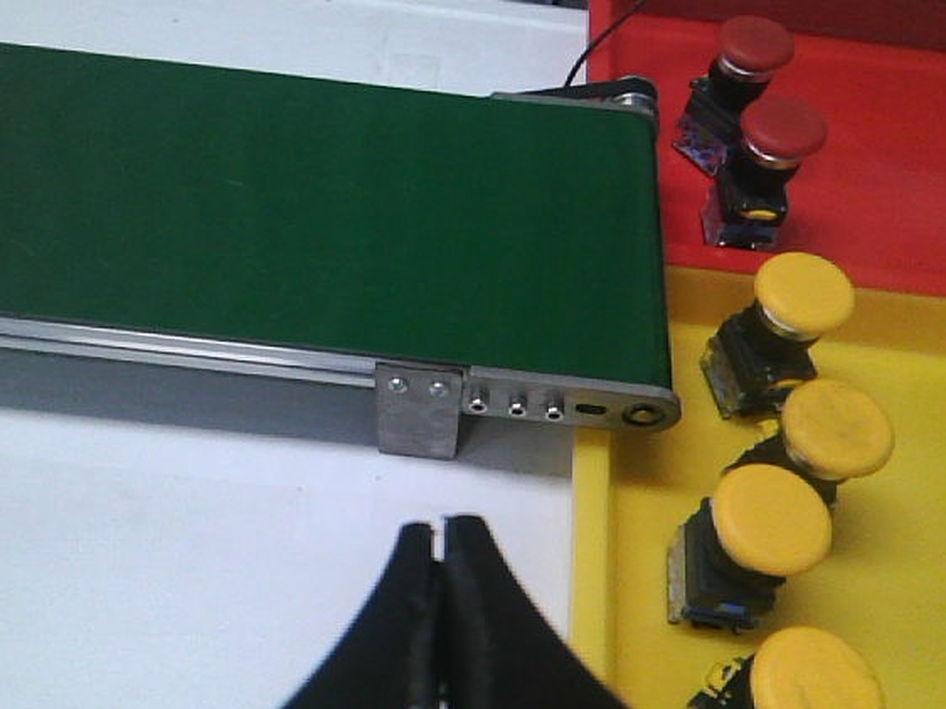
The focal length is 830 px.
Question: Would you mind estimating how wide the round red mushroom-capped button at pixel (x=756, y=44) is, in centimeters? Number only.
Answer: 3.5

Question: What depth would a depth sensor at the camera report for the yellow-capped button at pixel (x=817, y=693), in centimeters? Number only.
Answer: 24.0

